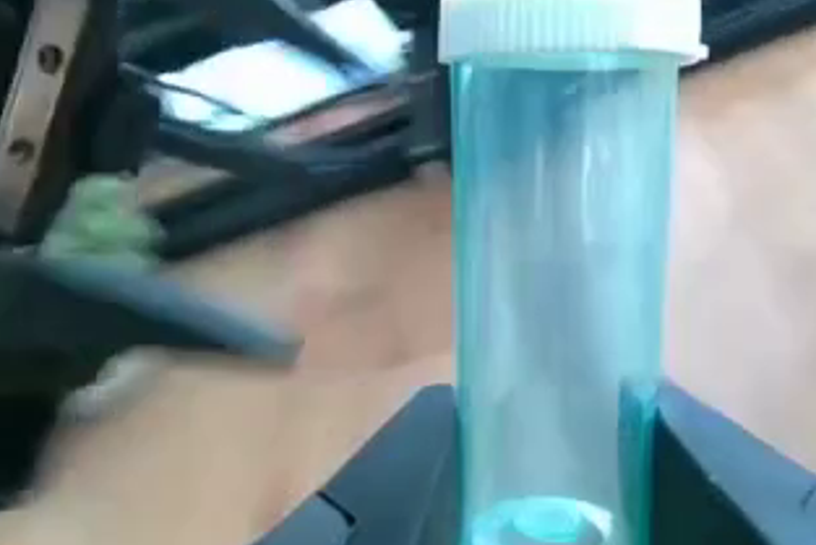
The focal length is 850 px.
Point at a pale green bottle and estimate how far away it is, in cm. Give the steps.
Location: (556, 285)
Opposite edges: (454, 289), (666, 289)
Size in pixels = 666 - 454 = 212 px
Actual size ≈ 2.3 cm
Distance = focal length × actual size / size in pixels = 850 × 2.3 / 212 = 9.2 cm
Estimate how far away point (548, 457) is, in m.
0.092
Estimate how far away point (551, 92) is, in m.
0.085
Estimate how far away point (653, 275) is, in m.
0.093
